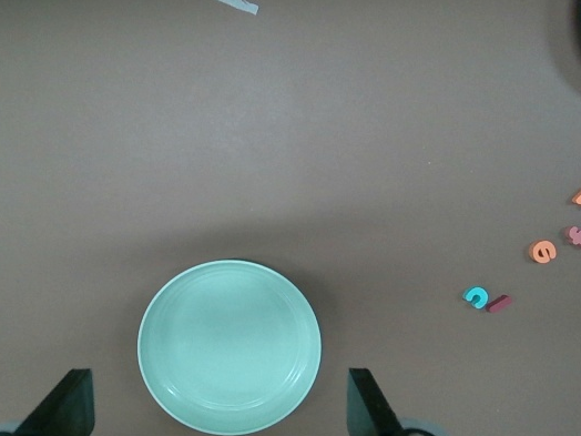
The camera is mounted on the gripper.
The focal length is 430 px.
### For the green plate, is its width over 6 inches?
yes

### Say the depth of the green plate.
around 19.0 inches

